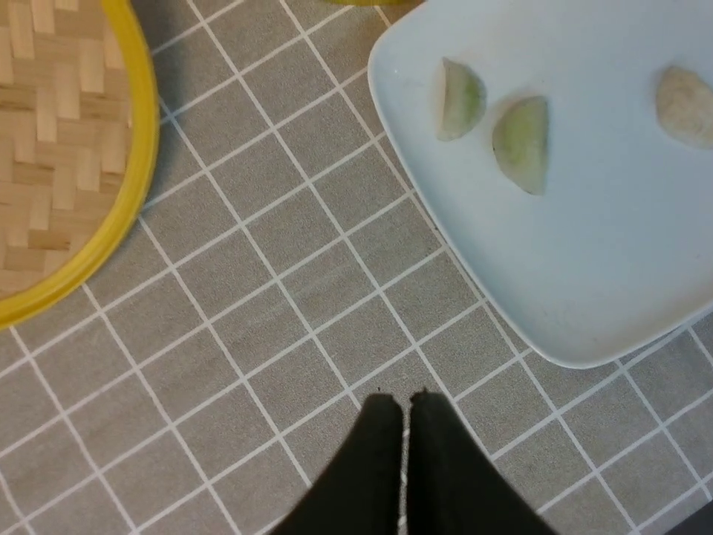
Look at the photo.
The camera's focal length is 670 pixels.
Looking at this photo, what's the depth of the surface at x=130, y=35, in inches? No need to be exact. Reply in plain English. 15 inches.
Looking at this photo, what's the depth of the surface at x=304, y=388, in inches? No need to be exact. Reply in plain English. 15 inches.
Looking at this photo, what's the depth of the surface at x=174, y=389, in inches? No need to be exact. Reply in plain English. 15 inches.
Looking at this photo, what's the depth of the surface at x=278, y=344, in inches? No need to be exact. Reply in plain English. 16 inches.
